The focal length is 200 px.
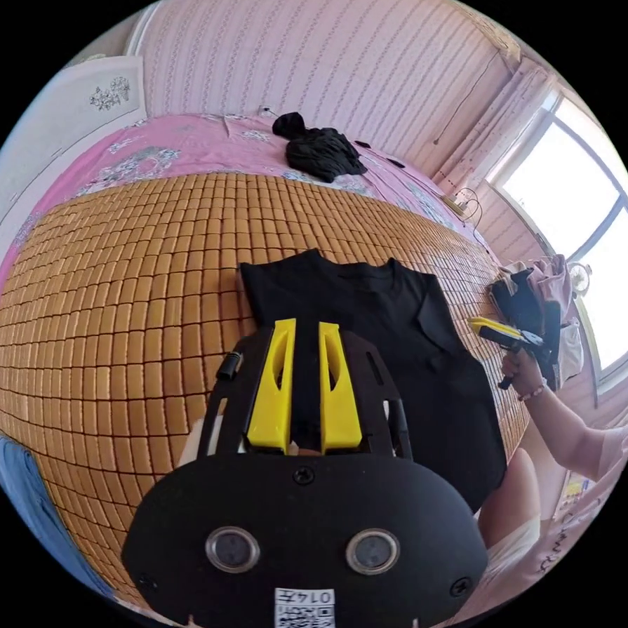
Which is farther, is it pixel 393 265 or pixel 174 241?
pixel 393 265

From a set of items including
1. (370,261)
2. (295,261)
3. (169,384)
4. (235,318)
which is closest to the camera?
(169,384)

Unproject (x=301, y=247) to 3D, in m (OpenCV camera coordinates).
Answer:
(-0.022, -0.117, 0.336)

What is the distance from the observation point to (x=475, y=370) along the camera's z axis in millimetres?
337

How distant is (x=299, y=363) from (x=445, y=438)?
0.275 m

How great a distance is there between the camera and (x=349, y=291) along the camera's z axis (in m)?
0.312

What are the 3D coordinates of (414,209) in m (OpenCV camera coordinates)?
(0.416, -0.436, 0.695)

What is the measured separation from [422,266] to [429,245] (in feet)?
0.511

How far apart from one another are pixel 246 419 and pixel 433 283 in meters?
0.486

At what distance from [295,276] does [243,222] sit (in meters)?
0.156

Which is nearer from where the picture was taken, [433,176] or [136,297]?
[136,297]

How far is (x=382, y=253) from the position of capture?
0.424 m

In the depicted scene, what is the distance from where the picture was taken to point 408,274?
1.343 ft

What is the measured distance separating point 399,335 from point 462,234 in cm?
96.1

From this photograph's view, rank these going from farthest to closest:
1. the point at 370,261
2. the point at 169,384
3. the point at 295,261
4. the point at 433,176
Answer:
1. the point at 433,176
2. the point at 370,261
3. the point at 295,261
4. the point at 169,384

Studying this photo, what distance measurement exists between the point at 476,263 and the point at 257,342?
101.9 centimetres

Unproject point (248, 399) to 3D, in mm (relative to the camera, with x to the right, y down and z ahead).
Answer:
(-26, 33, 70)

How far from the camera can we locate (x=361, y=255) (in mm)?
388

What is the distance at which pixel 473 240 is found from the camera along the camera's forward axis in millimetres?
904

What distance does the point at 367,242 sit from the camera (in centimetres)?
42.2

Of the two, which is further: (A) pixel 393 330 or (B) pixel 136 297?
(A) pixel 393 330

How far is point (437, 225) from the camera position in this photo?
71.5 cm

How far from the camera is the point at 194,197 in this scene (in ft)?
1.064
